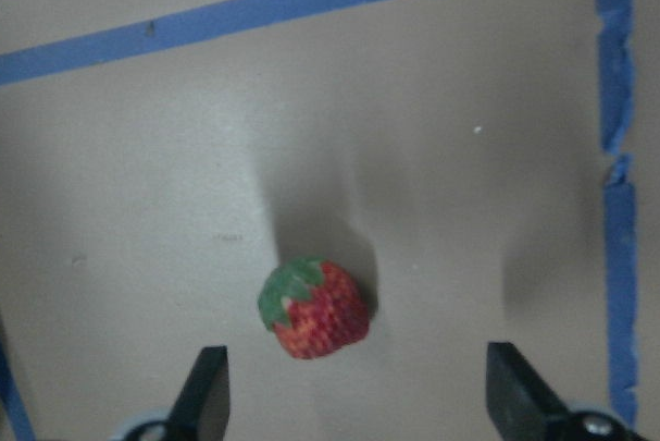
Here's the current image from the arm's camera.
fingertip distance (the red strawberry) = 23 mm.
